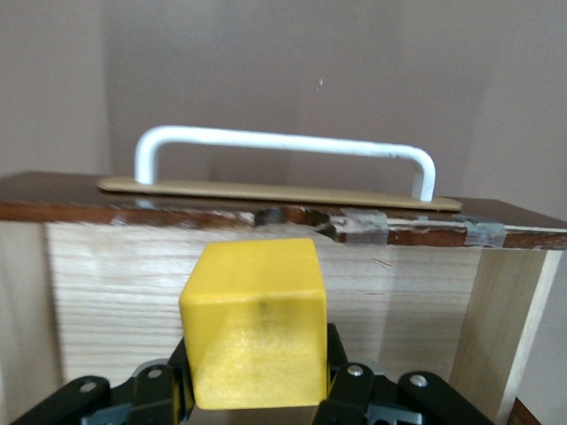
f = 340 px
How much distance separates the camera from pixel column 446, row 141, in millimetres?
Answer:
It's about 343 millimetres away.
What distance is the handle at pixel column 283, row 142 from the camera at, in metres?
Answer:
0.18 metres.
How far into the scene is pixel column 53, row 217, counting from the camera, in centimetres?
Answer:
Estimated at 14 centimetres.
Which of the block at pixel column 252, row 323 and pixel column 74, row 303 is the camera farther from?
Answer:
I'd go with pixel column 74, row 303.
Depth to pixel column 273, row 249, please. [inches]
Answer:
6 inches, roughly.
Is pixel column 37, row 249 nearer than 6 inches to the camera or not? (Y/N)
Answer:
N
